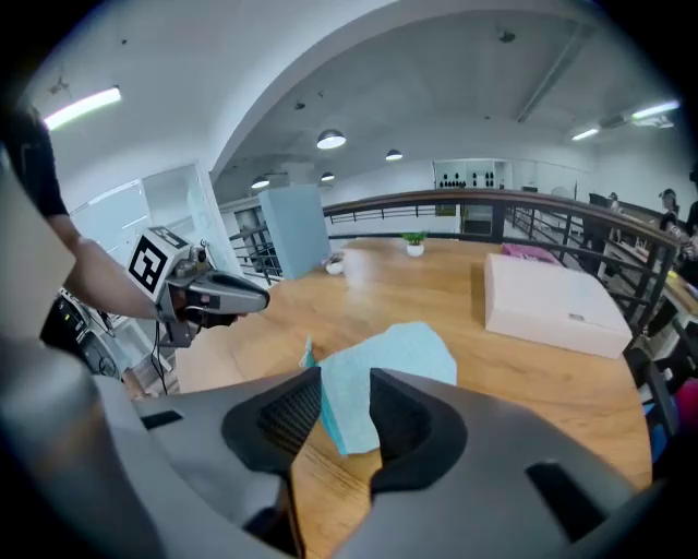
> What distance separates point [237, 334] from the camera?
36.3 cm
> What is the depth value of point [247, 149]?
319.0 cm
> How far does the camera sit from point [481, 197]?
58.3 cm
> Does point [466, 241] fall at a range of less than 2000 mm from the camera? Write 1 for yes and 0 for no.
1
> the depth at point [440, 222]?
524.7 cm
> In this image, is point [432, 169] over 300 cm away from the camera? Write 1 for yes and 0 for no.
1
